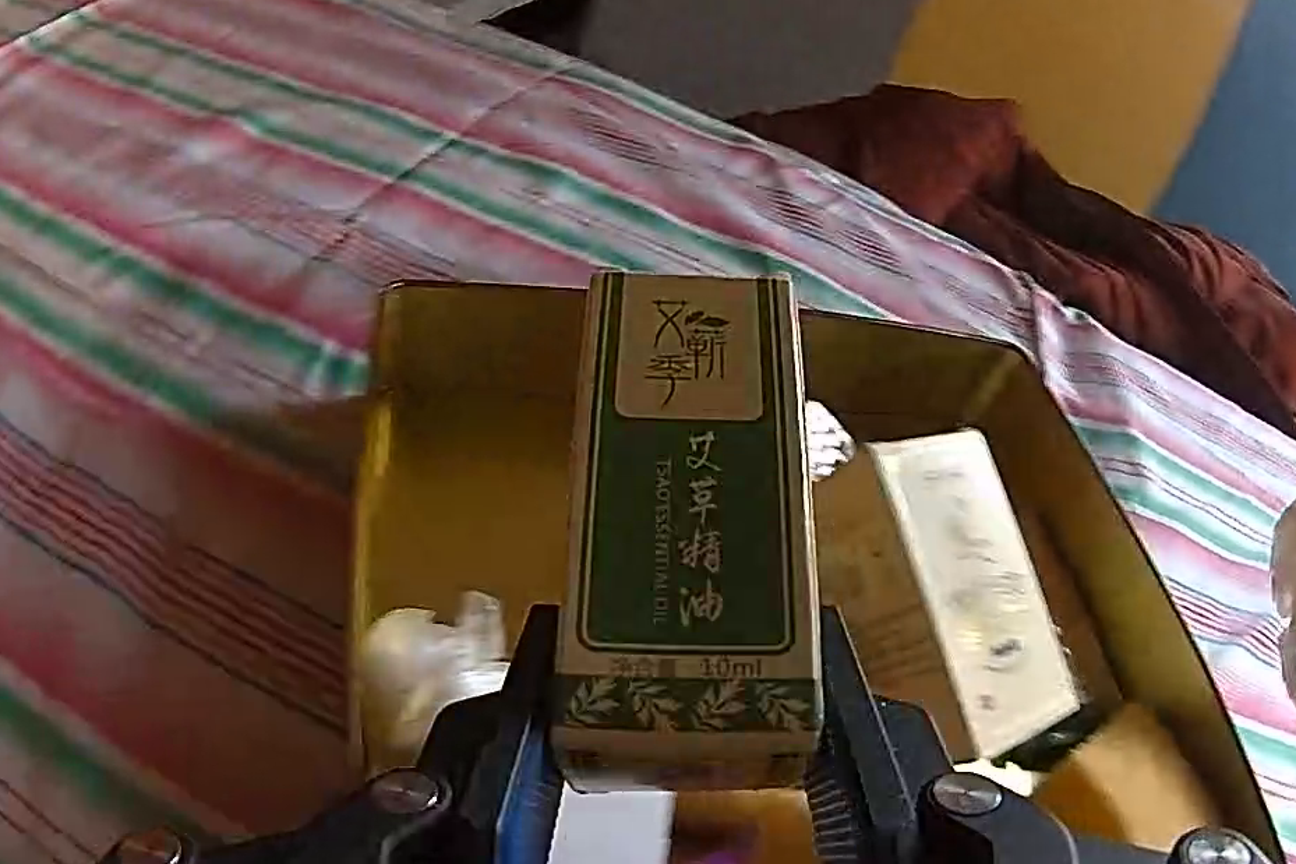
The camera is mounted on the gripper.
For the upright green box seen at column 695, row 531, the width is 1.2 inches.
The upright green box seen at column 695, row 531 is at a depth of 4.3 inches.
